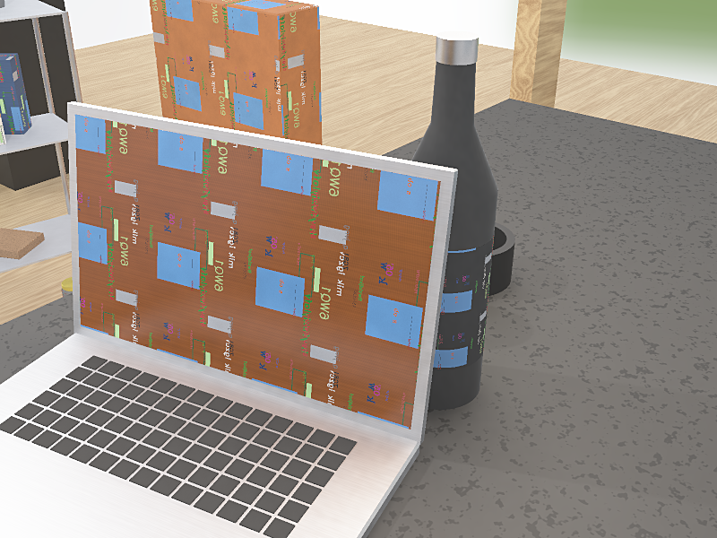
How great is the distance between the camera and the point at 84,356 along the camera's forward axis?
0.731 meters

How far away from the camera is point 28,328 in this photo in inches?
31.21

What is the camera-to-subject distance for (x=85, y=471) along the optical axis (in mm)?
602

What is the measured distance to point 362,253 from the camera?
609 mm

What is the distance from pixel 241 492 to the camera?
0.581 m

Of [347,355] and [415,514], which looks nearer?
[415,514]

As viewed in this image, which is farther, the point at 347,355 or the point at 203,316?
the point at 203,316

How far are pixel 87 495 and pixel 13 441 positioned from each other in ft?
0.305

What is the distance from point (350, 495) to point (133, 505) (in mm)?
153

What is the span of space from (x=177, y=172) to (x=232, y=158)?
0.184 feet

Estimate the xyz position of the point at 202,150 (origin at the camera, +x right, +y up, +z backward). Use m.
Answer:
(-0.124, 0.094, -0.648)

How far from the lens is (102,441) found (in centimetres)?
62.9

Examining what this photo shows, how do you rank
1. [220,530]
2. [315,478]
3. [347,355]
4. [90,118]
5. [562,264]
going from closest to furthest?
[220,530] → [315,478] → [347,355] → [90,118] → [562,264]

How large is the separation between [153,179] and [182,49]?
5.901 ft

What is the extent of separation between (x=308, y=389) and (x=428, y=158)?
212 millimetres

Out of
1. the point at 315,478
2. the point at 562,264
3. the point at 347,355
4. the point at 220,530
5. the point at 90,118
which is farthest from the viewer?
the point at 562,264

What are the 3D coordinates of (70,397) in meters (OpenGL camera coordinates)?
(-0.240, -0.107, -0.678)

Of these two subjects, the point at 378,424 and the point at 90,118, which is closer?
the point at 378,424

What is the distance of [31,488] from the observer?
586 mm

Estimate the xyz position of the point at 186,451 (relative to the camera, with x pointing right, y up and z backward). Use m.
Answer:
(-0.130, -0.139, -0.619)

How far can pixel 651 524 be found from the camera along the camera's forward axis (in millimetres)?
573

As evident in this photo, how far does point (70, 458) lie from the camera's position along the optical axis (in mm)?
613

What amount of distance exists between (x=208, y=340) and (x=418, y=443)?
0.657 feet
